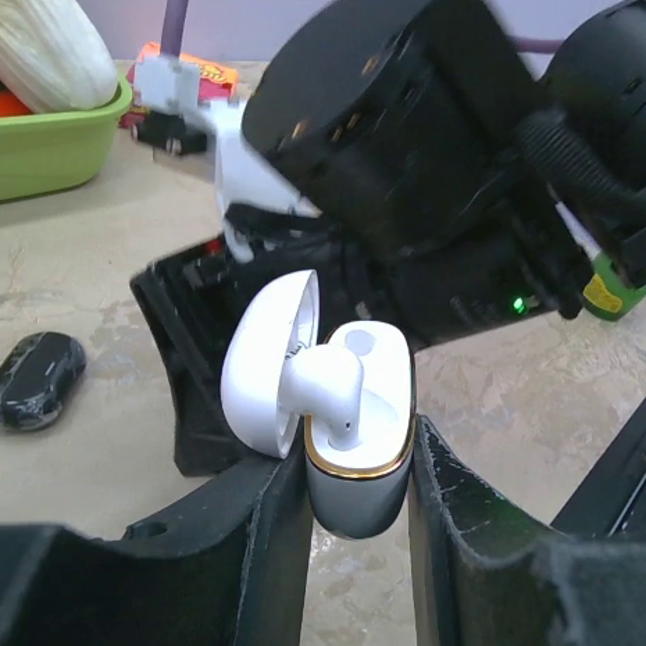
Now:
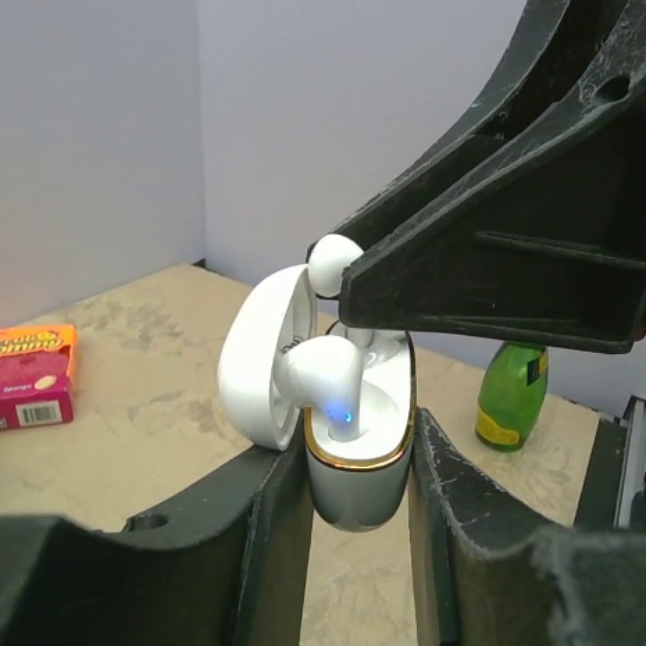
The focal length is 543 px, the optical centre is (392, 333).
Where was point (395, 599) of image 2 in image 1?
[475, 383]
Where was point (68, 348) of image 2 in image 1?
[230, 85]
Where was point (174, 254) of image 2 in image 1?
hidden
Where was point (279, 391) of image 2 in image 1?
moved
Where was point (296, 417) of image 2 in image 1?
moved
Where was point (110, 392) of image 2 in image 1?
hidden
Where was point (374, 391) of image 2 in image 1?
moved
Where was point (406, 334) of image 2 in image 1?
moved
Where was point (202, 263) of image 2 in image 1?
hidden
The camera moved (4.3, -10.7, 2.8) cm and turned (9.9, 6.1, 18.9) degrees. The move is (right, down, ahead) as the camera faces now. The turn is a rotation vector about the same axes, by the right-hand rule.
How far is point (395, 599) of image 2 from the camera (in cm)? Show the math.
Same point in image 1: (475, 383)
Lens distortion: small
Without the rotation = (475, 383) rotated by (-9.9, -6.1, -18.9) degrees = (446, 456)
Parallax in y = 456 - 599 = -143 px
Pixels from centre = 456 - 333 = 123 px
Depth = (focal length * move down - pixels from centre * move ahead) / parallax = (543 * (-10.7) - 123 * 2.8) / (-143) = (-5810.1 - 344.4) / (-143) = -6154.5 / (-143) = 43.0 cm
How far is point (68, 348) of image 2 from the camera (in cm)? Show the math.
Same point in image 1: (230, 85)
Lens distortion: small
Without the rotation = (230, 85) rotated by (-9.9, -6.1, -18.9) degrees = (119, 254)
Parallax in y = 254 - 348 = -94 px
Pixels from centre = 254 - 333 = -79 px
Depth = (focal length * move down - pixels from centre * move ahead) / parallax = (543 * (-10.7) - (-79) * 2.8) / (-94) = (-5810.1 - (-221.2)) / (-94) = -5588.9 / (-94) = 59.5 cm
